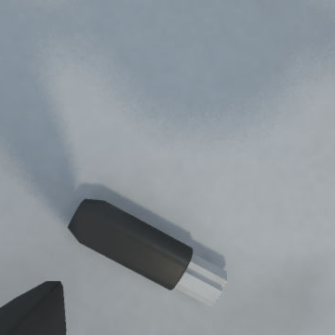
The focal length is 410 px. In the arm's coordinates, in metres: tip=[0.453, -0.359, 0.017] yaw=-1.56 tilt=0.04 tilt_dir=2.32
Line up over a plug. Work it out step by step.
Plug: at (146, 250)
Spot straight below the gripper: (233, 254)
Gap right in the image ≈ -0.030 m
Gap up in the image ≈ 0.006 m
Image right, in the arm's axes = (cos(yaw), sin(yaw)) = (cos(-1.56), sin(-1.56)) = (0.011, -1.000)
Image up, in the arm's axes = (-sin(yaw), cos(yaw)) = (1.000, 0.011)
Move = gap right * image right + gap up * image up = -0.030 * (0.011, -1.000) + 0.006 * (1.000, 0.011) = (0.006, 0.030) m
New position = tip + move = (0.453, -0.359) + (0.006, 0.030) = (0.459, -0.329) m
Length of the move = sqrt(0.006^2 + 0.030^2) = 0.031 m
Lined up already (within 0.02 m)? 0.031 >= 0.02, so no
